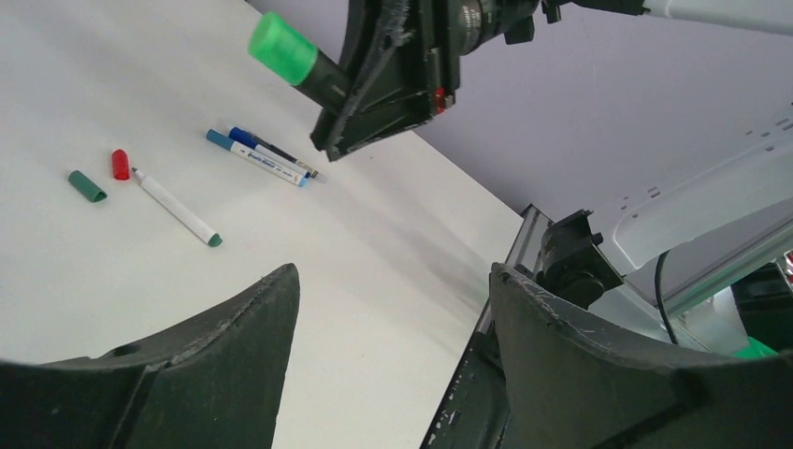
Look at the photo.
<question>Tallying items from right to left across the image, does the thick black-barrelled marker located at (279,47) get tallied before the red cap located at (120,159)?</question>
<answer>yes</answer>
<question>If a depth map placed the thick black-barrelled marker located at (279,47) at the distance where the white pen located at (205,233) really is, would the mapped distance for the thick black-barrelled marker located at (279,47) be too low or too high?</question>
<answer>too high</answer>
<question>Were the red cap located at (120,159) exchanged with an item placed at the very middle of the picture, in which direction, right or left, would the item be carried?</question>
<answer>left</answer>
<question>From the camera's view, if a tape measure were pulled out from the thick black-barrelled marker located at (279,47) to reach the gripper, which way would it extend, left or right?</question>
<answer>right</answer>
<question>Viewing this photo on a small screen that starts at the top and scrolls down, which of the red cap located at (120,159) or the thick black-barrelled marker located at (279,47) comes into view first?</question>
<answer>the thick black-barrelled marker</answer>
